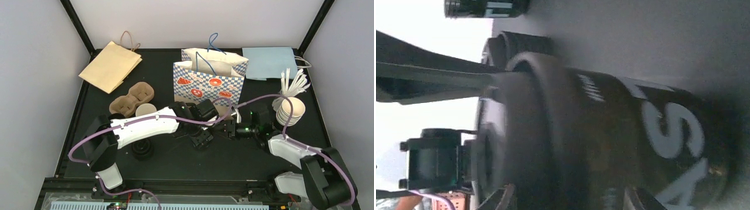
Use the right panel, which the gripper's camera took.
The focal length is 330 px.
The gripper needs to line up with the black takeout cup near (664, 140); what side-to-side move does that take? Give it in inches. right by 1.5
how much further forward from the fingertips to the black takeout cup near (664, 140)
Give it in inches. Digits only. 1.4
